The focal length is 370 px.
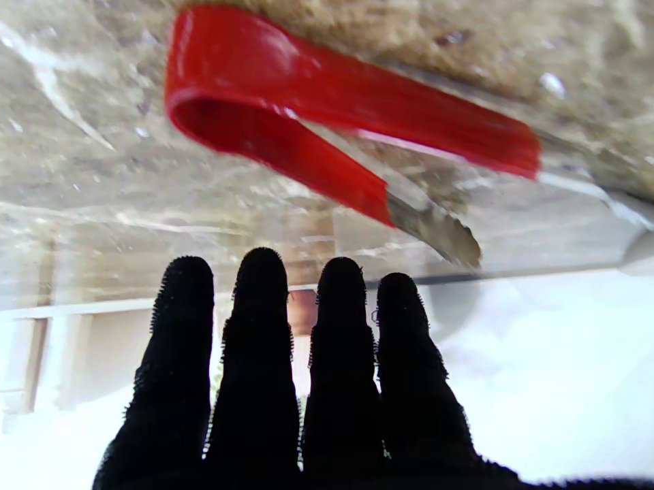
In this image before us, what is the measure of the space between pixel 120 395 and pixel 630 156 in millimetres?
691

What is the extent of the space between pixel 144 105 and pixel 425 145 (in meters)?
0.092

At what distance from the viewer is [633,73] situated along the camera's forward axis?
11.5 cm

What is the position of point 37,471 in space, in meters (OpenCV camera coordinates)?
(-0.443, 0.348, 0.582)

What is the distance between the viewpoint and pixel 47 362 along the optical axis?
0.619m

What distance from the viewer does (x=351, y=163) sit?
16.2 centimetres

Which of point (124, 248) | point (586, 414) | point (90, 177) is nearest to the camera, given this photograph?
point (90, 177)

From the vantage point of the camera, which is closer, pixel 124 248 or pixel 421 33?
pixel 421 33

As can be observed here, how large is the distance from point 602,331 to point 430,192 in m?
0.555

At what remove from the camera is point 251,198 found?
202 mm

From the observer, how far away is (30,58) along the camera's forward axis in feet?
0.329

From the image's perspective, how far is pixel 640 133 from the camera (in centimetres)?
15.6

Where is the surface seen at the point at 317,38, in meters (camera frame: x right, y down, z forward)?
(-0.002, -0.054, 0.098)

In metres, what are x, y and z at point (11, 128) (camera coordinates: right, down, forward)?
(-0.107, -0.040, 0.130)

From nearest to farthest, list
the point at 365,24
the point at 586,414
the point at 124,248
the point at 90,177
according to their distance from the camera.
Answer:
the point at 365,24, the point at 90,177, the point at 124,248, the point at 586,414

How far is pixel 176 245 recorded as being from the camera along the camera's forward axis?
11.09 inches

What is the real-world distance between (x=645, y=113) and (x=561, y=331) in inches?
21.22

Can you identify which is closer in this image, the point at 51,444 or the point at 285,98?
the point at 285,98

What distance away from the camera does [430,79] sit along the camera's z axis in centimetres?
11.5

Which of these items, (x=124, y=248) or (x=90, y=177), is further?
(x=124, y=248)

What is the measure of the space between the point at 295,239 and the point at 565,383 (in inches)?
20.62

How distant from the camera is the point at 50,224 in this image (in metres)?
0.224

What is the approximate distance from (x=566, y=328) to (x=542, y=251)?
0.286 meters
